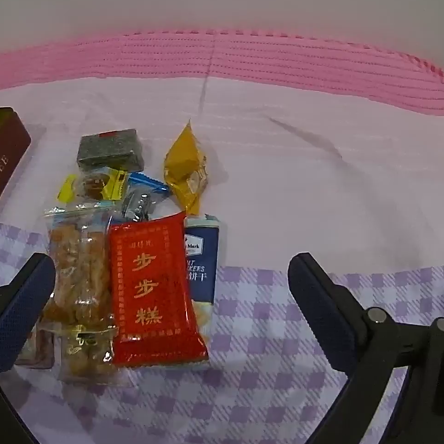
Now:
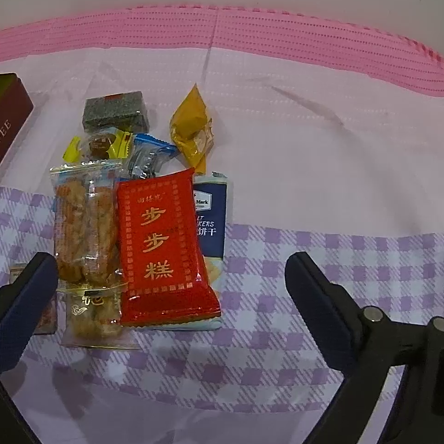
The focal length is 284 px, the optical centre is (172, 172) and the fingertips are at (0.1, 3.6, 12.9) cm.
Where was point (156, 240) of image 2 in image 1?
[147, 286]
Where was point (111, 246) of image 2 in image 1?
[103, 291]
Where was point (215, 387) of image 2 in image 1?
[204, 423]
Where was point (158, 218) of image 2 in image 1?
[149, 264]
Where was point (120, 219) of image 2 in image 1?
[112, 264]
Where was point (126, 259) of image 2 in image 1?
[117, 303]
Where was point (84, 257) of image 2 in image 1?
[77, 302]
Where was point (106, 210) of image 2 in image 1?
[98, 256]
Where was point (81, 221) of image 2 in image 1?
[74, 266]
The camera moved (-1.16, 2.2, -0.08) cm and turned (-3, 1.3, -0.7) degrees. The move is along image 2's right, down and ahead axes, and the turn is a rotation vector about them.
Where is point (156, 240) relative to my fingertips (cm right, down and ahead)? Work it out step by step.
Match in image 1: (147, 286)
Lens distortion: too large to triangulate
Estimated depth ≈ 18.3 cm
Right of the camera = (x - centre x) * depth / focal length = (156 - 172) * 18.3 / 284 = -1.0 cm
Down from the camera = (y - centre y) * depth / focal length = (240 - 172) * 18.3 / 284 = 4.4 cm
From the fingertips = (right, down, depth) - fingertips = (-1.0, 4.4, 18.3) - (0.1, 3.6, 12.9) = (-1.1, 0.8, 5.4) cm
Between the fingers? no
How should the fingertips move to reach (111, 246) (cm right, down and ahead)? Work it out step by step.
Match in image 1: (103, 291)
Lens distortion: too large to triangulate
Estimated depth ≈ 18.0 cm
Right of the camera ≈ -4.0 cm
Down from the camera ≈ 4.9 cm
From the fingertips = (right, down, depth) - fingertips = (-4.0, 4.9, 18.0) - (0.1, 3.6, 12.9) = (-4.1, 1.3, 5.1) cm
Between the fingers? no
